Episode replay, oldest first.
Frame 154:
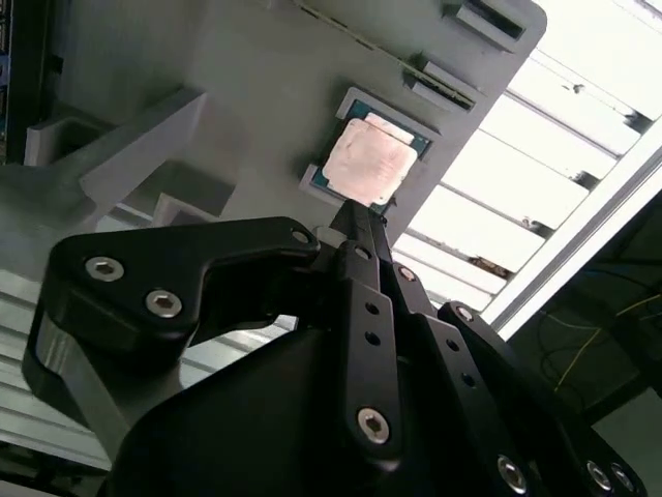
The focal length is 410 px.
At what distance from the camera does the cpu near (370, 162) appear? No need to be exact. roughly 0.23 meters
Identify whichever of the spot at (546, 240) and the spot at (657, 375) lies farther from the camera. the spot at (657, 375)
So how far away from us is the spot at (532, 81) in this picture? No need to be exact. roughly 0.22 meters
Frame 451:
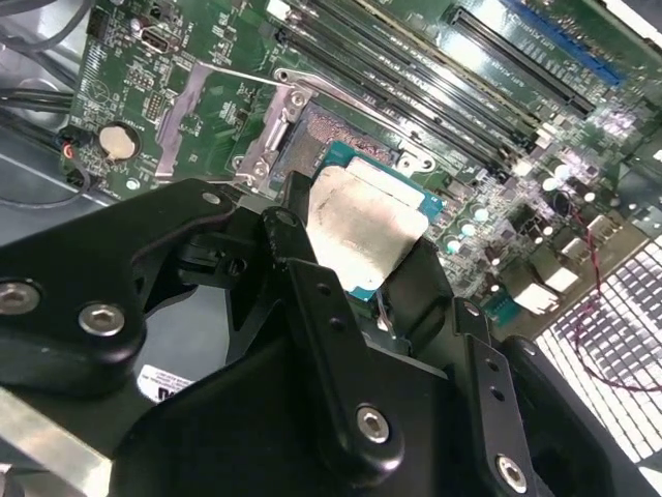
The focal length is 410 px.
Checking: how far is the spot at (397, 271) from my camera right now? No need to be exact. roughly 0.16 meters
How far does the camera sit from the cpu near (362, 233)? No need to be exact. roughly 0.15 meters
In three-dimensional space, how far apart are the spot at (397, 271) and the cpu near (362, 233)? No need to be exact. roughly 0.02 meters
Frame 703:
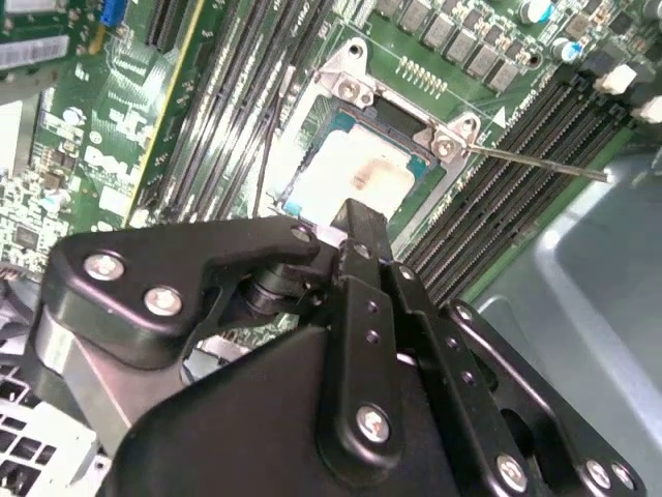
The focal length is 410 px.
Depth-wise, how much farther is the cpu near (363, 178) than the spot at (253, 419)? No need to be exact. roughly 0.11 meters
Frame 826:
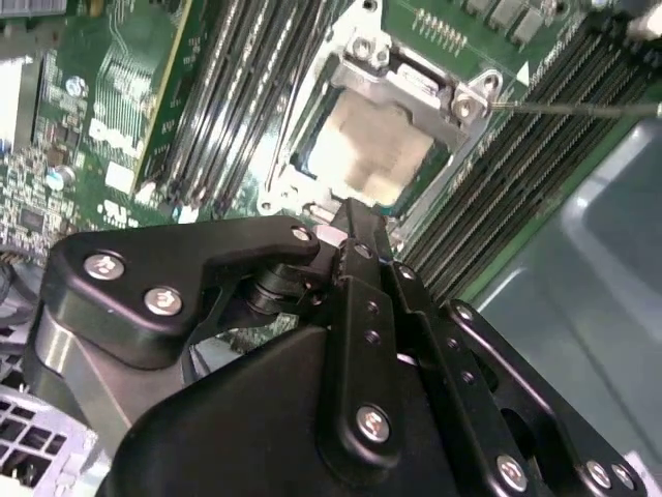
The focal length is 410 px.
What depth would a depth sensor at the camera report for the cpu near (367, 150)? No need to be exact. roughly 0.17 meters
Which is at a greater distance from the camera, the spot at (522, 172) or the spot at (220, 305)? the spot at (522, 172)
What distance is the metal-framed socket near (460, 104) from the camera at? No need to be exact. roughly 0.16 meters
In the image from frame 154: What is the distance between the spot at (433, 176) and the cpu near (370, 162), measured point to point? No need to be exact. roughly 0.04 meters
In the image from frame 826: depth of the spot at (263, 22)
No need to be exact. roughly 0.16 meters
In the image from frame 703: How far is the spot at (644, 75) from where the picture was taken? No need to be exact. roughly 0.16 meters
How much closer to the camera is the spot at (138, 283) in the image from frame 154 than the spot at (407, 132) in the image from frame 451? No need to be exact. 0.15 meters
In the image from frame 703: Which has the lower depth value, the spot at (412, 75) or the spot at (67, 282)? the spot at (67, 282)
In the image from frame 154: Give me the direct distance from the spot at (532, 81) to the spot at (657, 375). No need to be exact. roughly 1.32 meters
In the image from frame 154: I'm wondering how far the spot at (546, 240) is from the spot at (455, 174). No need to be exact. roughly 0.08 meters
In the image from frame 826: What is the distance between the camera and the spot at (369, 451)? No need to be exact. roughly 0.06 meters
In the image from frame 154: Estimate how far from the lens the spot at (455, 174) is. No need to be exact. roughly 0.25 meters
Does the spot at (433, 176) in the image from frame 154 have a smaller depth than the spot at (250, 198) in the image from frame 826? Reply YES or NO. NO
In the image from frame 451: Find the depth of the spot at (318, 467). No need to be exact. roughly 0.06 meters
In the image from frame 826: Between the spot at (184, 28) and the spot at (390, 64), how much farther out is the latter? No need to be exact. roughly 0.03 meters
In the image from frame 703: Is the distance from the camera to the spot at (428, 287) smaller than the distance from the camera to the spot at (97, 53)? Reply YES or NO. NO
